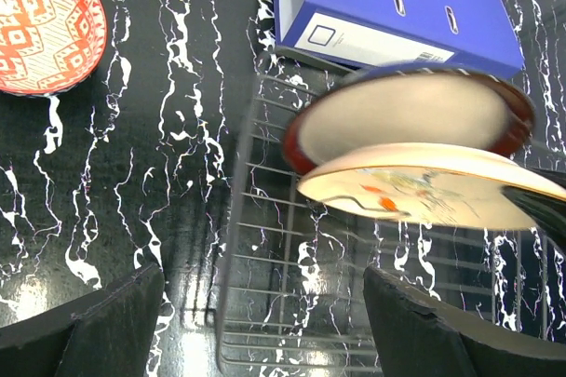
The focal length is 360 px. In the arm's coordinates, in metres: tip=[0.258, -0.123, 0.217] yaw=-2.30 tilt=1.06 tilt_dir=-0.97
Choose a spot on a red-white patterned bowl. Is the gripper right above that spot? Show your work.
Red-white patterned bowl: at (31, 42)
Where the gripper would land: (180, 276)
Offset right in the image ≈ -0.136 m
Offset up in the image ≈ 0.192 m
Image right, in the arm's axes = (cos(yaw), sin(yaw)) = (cos(-2.30), sin(-2.30)) = (-0.666, -0.746)
Image up, in the arm's axes = (-sin(yaw), cos(yaw)) = (0.746, -0.666)
Move = offset right × image right + offset up × image up = -0.136 × (-0.666, -0.746) + 0.192 × (0.746, -0.666) = (0.234, -0.026) m
Goal = tip + move = (0.258, -0.123) + (0.234, -0.026) = (0.492, -0.149) m
Distance to move = √(0.234² + (-0.026)²) = 0.235 m
Lined up (within 0.02 m)? 0.235 ≥ 0.02, so no
